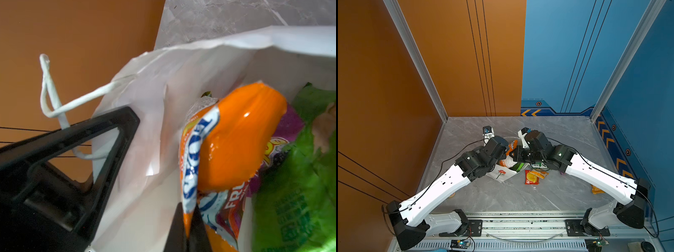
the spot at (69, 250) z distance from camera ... 10.2 cm
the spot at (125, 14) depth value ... 57.9 cm
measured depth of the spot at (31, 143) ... 10.0 cm
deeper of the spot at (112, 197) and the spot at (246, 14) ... The spot at (246, 14)
